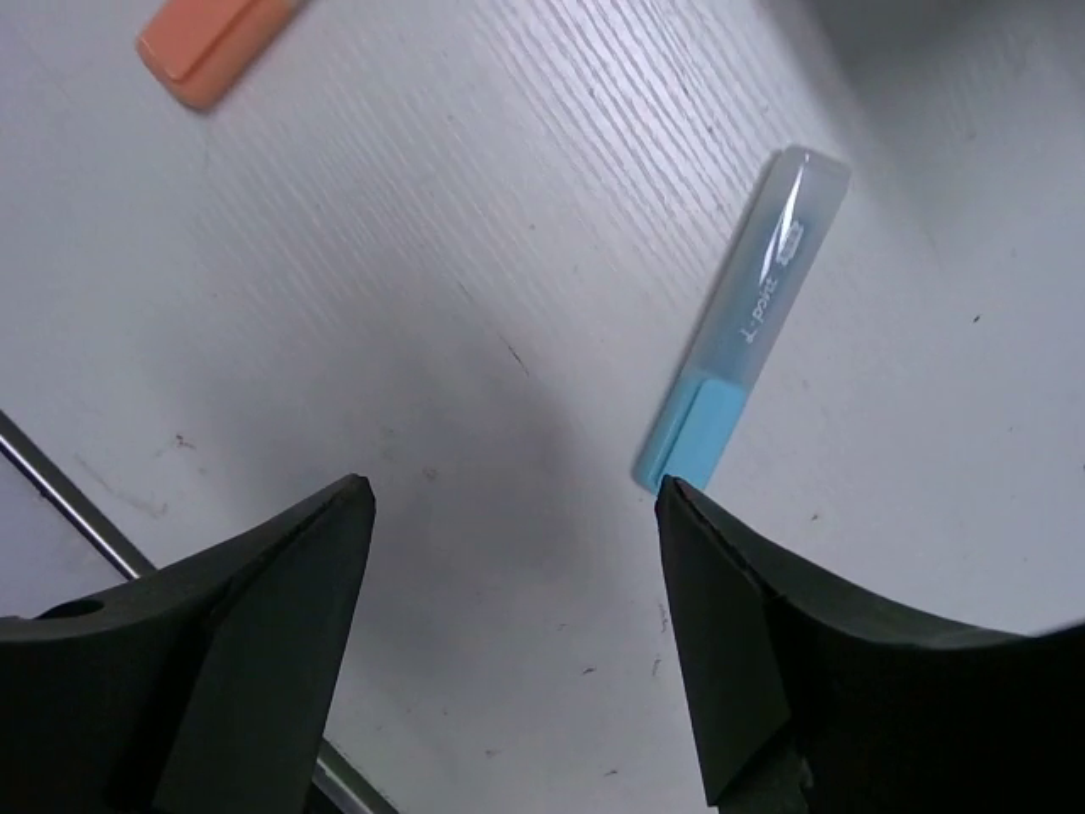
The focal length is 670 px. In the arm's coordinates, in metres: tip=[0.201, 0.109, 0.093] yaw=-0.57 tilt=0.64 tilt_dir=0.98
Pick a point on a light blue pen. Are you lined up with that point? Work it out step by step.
Light blue pen: at (804, 187)
Where the gripper would land if it went straight down: (520, 406)
Gap right in the picture ≈ 0.089 m
Gap up in the picture ≈ 0.072 m
Picture right, in the arm's axes = (cos(yaw), sin(yaw)) = (cos(-0.57), sin(-0.57)) = (0.842, -0.540)
Picture up, in the arm's axes = (-sin(yaw), cos(yaw)) = (0.540, 0.842)
Move = gap right * picture right + gap up * picture up = 0.089 * (0.842, -0.540) + 0.072 * (0.540, 0.842) = (0.114, 0.013) m
Goal = tip + move = (0.201, 0.109) + (0.114, 0.013) = (0.315, 0.122) m
Distance to move = sqrt(0.114^2 + 0.013^2) = 0.115 m
Lined up (within 0.02 m)? 0.115 >= 0.02, so no
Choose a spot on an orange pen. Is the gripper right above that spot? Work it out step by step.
Orange pen: at (197, 43)
Where the gripper would land if it went straight down: (520, 406)
Gap right in the picture ≈ -0.089 m
Gap up in the picture ≈ 0.107 m
Picture right, in the arm's axes = (cos(yaw), sin(yaw)) = (cos(-0.57), sin(-0.57)) = (0.842, -0.540)
Picture up, in the arm's axes = (-sin(yaw), cos(yaw)) = (0.540, 0.842)
Move = gap right * picture right + gap up * picture up = -0.089 * (0.842, -0.540) + 0.107 * (0.540, 0.842) = (-0.017, 0.138) m
Goal = tip + move = (0.201, 0.109) + (-0.017, 0.138) = (0.184, 0.247) m
Distance to move = sqrt((-0.017)^2 + 0.138^2) = 0.139 m
Lined up (within 0.02 m)? 0.139 >= 0.02, so no
